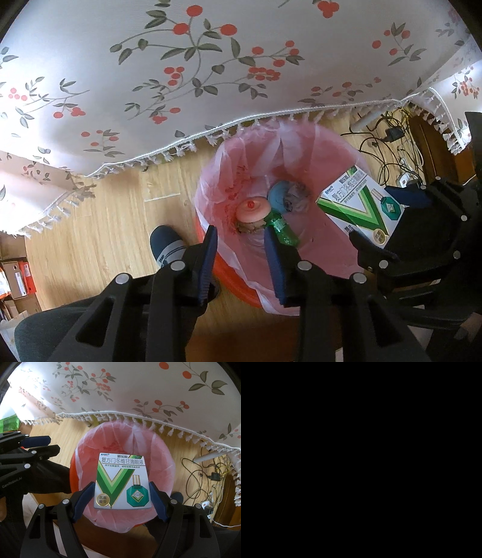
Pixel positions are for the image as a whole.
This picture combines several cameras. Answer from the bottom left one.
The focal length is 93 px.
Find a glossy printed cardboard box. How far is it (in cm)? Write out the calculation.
Pixel: (122, 481)
Edges: (95, 480), (148, 482)
Apparent span = √((148 − 95)² + (482 − 480)²) = 53 px
Real span ≈ 6.7 cm
Depth = focal length × real span ÷ apparent span = 93 × 6.7 ÷ 53 = 11.8 cm
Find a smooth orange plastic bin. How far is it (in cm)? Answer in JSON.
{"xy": [74, 470], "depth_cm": 26.0}
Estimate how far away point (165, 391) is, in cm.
8.4
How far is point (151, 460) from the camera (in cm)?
31.7
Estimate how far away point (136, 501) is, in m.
0.097
